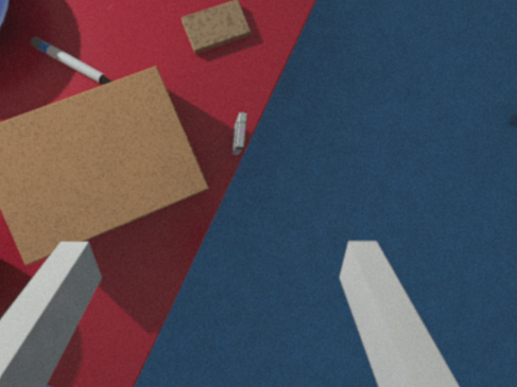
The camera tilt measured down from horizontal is 81 degrees.
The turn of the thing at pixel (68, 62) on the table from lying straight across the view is 28 degrees.
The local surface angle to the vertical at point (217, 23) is 90 degrees.
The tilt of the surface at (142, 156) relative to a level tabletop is 0 degrees.
